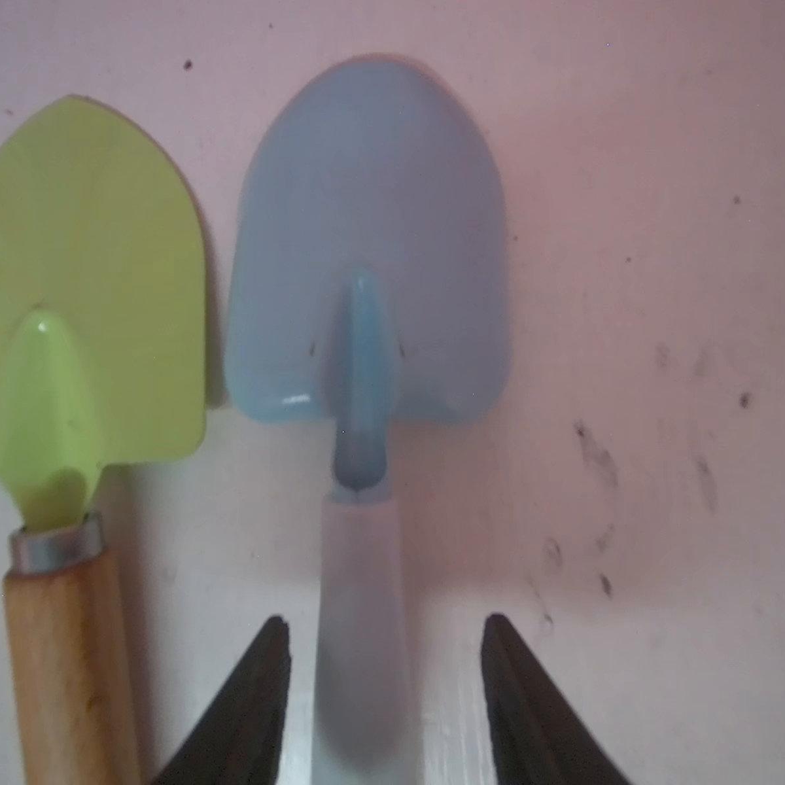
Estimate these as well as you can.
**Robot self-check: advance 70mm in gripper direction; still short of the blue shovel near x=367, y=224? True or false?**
False

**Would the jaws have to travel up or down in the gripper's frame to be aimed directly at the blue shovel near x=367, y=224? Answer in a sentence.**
Move the gripper up.

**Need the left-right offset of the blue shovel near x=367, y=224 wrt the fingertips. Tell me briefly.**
Around 4mm to the left.

